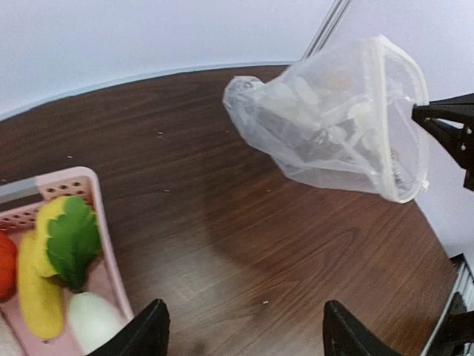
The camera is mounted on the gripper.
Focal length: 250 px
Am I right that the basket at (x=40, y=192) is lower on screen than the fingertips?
no
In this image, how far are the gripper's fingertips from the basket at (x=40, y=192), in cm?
23.1
